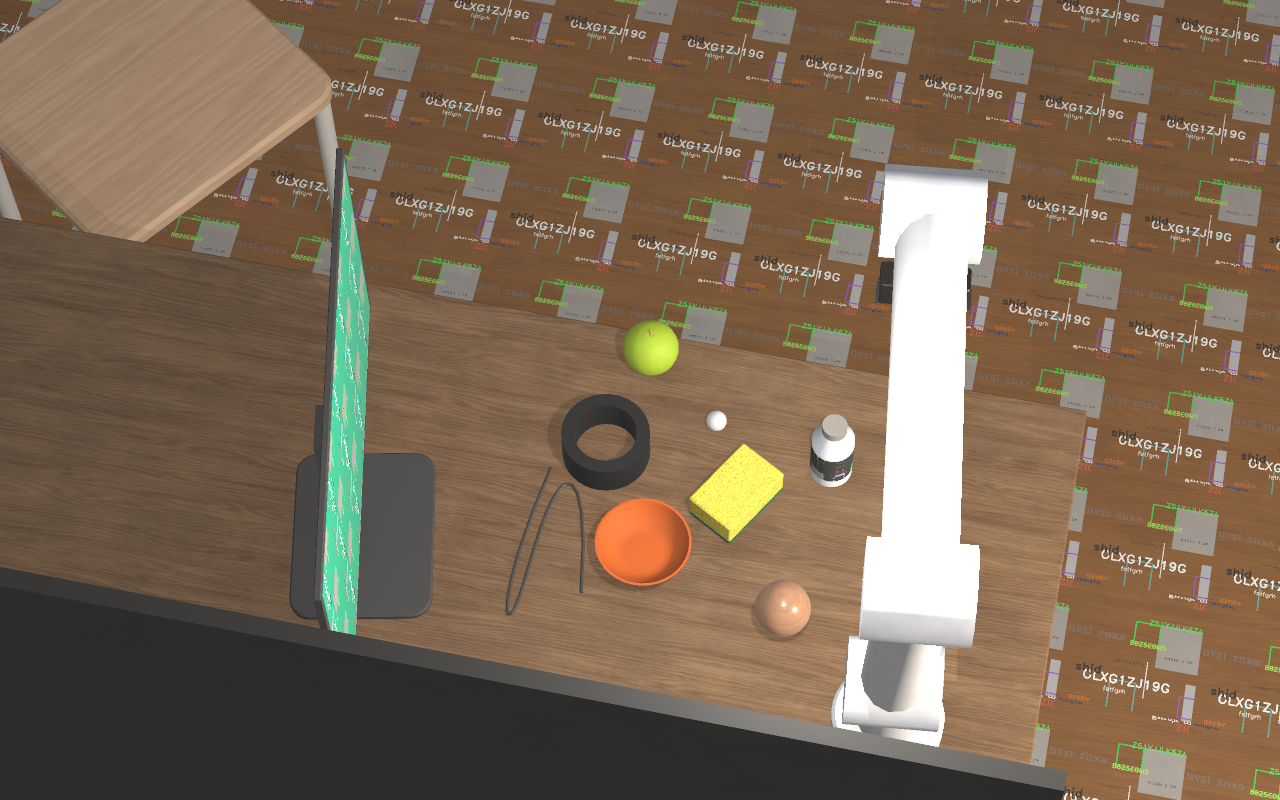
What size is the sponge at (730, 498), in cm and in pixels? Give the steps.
Physical size ≈ 10.9 cm
Edge pixels: (705, 524), (767, 462)
Size in the image = √((767 − 705)² + (524 − 462)²) = 88 px
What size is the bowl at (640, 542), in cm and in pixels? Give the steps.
Physical size ≈ 11.5 cm
Edge pixels: (595, 542), (691, 542)
Size in the image = 691 − 595 = 96 px
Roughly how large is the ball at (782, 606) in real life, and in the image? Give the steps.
Physical size ≈ 6.5 cm
Edge pixels: (782, 580), (782, 636)
Size in the image = 636 − 580 = 56 px
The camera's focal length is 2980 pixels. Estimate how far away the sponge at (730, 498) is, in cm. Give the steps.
Depth = focal length × physical size ÷ size in the image = 2980 × 10.9 ÷ 88 = 369.1 cm
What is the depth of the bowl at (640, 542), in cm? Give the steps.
Depth = focal length × physical size ÷ size in the image = 2980 × 11.5 ÷ 96 = 357.0 cm
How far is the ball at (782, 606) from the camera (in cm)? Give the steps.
Depth = focal length × physical size ÷ size in the image = 2980 × 6.5 ÷ 56 = 345.9 cm
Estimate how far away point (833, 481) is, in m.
3.613
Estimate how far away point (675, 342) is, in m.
3.673
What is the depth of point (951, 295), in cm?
306.8
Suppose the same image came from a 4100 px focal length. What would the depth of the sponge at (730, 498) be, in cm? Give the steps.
Depth = focal length × physical size ÷ size in the image = 4100 × 10.9 ÷ 88 = 507.8 cm
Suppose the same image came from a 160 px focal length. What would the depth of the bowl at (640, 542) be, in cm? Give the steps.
Depth = focal length × physical size ÷ size in the image = 160 × 11.5 ÷ 96 = 19.2 cm
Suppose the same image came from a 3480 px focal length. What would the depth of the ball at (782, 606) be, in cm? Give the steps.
Depth = focal length × physical size ÷ size in the image = 3480 × 6.5 ÷ 56 = 403.9 cm
